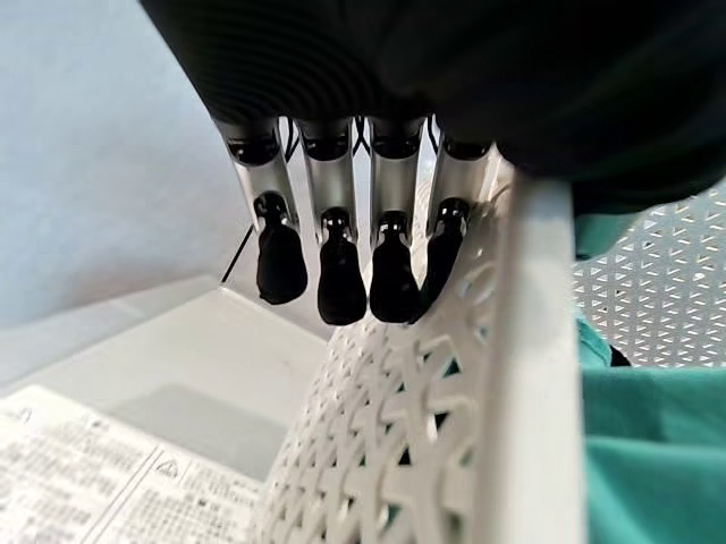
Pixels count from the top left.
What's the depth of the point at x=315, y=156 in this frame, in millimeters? 101 mm
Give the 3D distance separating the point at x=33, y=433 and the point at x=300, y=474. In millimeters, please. 142 mm
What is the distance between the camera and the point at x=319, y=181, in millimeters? 108 mm
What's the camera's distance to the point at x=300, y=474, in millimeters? 156 mm
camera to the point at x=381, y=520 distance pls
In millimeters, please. 74 mm
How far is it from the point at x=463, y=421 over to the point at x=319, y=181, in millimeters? 79 mm
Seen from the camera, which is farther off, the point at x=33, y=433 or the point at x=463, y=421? The point at x=33, y=433
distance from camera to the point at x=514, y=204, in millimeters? 74 mm
